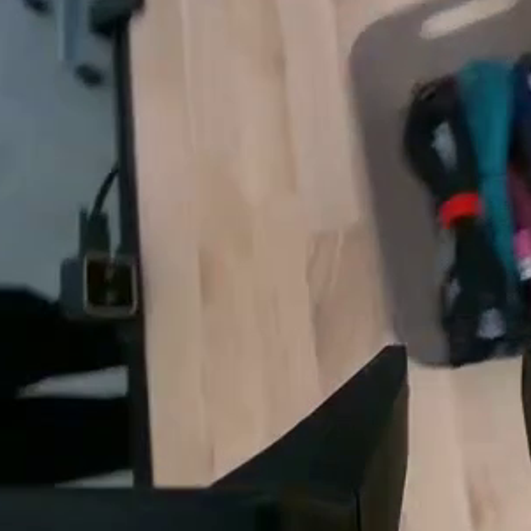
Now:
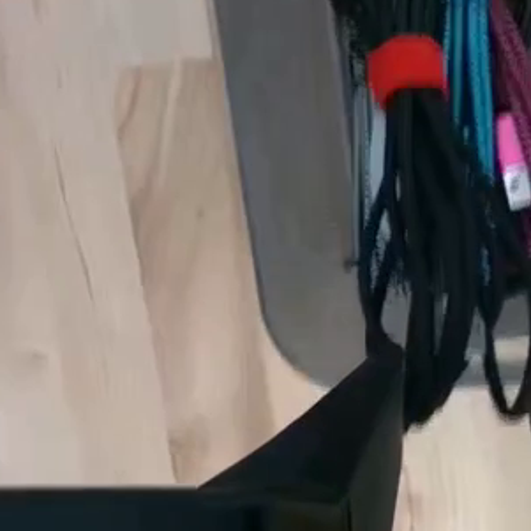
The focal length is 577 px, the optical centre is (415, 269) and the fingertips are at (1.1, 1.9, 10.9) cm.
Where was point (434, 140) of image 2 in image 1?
[474, 238]
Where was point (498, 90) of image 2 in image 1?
[516, 219]
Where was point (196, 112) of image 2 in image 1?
[351, 255]
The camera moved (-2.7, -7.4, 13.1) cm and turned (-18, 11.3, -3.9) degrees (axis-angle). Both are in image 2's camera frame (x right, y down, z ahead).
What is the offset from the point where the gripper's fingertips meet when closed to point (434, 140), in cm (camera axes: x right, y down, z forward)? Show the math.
Match in image 1: (474, 238)
Lens distortion: small
Without the rotation = (474, 238) rotated by (18, -11.3, 3.9) degrees = (368, 47)
Parallax in y = 47 − 140 = -93 px
Pixels from centre = 47 − 269 = -222 px
Depth = (focal length × move down − pixels from centre × move ahead) / parallax = (577 × (-7.4) − (-222) × 13.1) / (-93) = (-4269.8 − (-2908.2)) / (-93) = -1361.6 / (-93) = 14.6 cm
Right of the camera = (x − centre x) × depth / focal length = (434 − 415) × 14.6 / 577 = 0.5 cm
Down from the camera = (y − centre y) × depth / focal length = (140 − 269) × 14.6 / 577 = -3.3 cm
Offset = (right, down, depth) − fingertips = (0.5, -3.3, 14.6) − (1.1, 1.9, 10.9) = (-0.6, -5.2, 3.7) cm
Would closing now pinch that exact spot? no
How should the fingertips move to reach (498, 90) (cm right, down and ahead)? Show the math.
Match in image 1: (516, 219)
Lens distortion: small
Without the rotation = (516, 219) rotated by (18, -11.3, 3.9) degrees = (414, 30)
Parallax in x = 414 − 498 = -84 px
Pixels from centre = 414 − 415 = -1 px
Depth = (focal length × move right − pixels from centre × move ahead) / parallax = (577 × (-2.7) − (-1) × 13.1) / (-84) = (-1557.9 − (-13.1)) / (-84) = -1544.8 / (-84) = 18.4 cm
Right of the camera = (x − centre x) × depth / focal length = (498 − 415) × 18.4 / 577 = 2.6 cm
Down from the camera = (y − centre y) × depth / focal length = (90 − 269) × 18.4 / 577 = -5.7 cm
Offset = (right, down, depth) − fingertips = (2.6, -5.7, 18.4) − (1.1, 1.9, 10.9) = (1.5, -7.6, 7.5) cm
Would closing now pinch that exact spot? no
